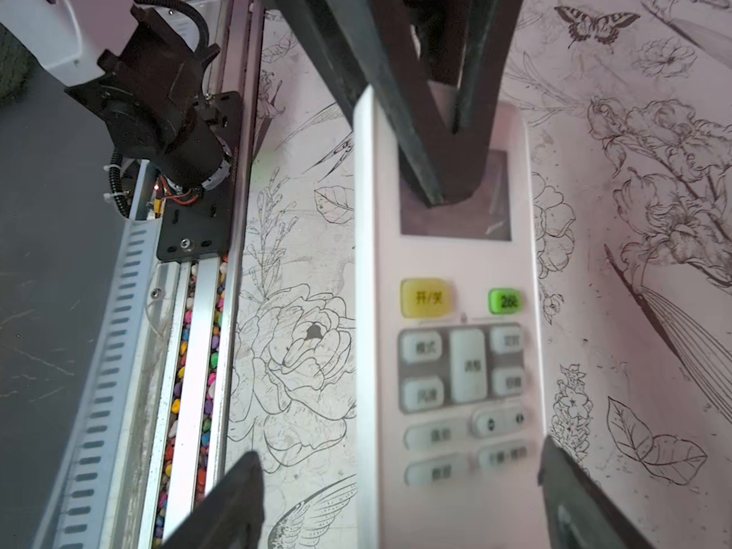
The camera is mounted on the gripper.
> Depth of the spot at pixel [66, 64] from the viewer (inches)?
11.1 inches
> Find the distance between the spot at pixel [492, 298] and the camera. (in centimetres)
10.5 centimetres
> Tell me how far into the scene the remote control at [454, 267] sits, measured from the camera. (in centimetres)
10.3 centimetres
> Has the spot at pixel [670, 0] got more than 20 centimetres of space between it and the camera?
yep
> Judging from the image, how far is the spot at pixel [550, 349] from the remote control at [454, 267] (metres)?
0.237 metres
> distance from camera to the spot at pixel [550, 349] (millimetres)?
298 millimetres
